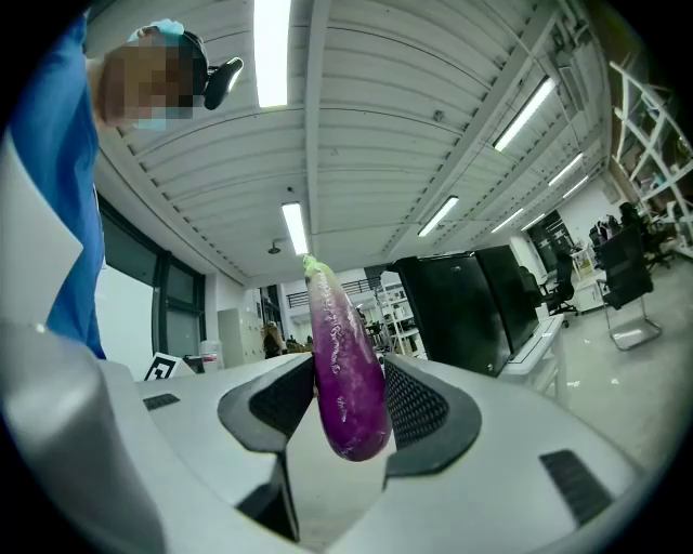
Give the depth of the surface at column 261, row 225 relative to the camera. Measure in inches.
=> Approximately 93.1 in.
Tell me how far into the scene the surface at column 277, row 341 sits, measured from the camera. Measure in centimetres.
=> Approximately 390.0 cm.
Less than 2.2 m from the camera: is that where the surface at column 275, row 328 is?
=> No.
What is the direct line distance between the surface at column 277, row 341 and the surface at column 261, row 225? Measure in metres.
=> Approximately 2.984 m.
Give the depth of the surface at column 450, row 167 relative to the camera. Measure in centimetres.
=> Approximately 189.4 cm.
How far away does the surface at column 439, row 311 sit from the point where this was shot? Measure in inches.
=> Approximately 16.8 in.
